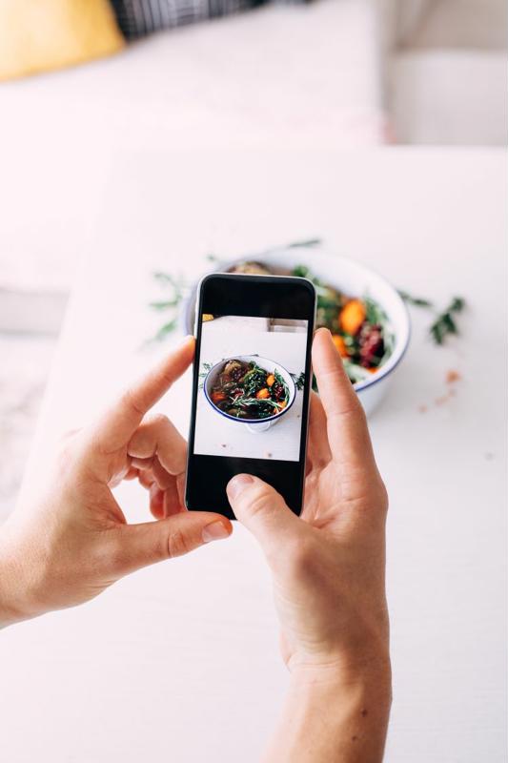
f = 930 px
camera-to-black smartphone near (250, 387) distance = 0.500m.
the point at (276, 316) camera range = 0.504m.
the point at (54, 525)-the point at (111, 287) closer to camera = The point at (54, 525).
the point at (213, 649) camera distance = 0.515m.
